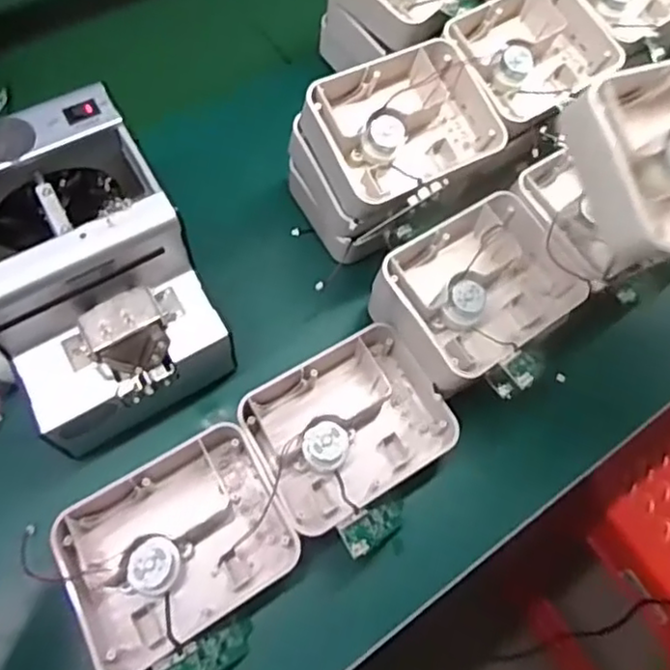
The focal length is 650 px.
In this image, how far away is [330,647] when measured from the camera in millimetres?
460

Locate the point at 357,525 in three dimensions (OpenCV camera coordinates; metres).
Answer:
(0.015, 0.114, 0.439)

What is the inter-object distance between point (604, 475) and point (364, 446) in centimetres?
37.2

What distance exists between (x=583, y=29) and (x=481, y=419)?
329mm

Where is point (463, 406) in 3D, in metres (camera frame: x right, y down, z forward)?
(0.096, 0.049, 0.504)

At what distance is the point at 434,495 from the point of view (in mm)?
487

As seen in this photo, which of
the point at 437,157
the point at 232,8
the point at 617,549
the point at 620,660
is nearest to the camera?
the point at 437,157

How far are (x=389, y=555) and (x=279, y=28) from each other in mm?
526

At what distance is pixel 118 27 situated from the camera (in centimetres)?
63.7

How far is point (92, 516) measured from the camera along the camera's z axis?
0.454m

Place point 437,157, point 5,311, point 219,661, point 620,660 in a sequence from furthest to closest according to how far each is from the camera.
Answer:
point 620,660
point 437,157
point 219,661
point 5,311

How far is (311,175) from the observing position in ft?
1.603

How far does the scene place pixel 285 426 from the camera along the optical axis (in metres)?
0.489

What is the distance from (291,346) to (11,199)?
0.734 feet

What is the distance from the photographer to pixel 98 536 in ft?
1.497

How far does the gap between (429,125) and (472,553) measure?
1.005 ft

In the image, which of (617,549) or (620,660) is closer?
(617,549)

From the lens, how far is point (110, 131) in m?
0.406

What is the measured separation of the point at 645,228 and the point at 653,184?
0.129 feet

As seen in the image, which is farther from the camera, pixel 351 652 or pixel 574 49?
pixel 574 49

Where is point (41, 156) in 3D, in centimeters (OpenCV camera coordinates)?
(-18.2, -11.2, 39.4)

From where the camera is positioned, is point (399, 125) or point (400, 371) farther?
point (400, 371)

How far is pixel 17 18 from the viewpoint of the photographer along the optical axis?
598 mm
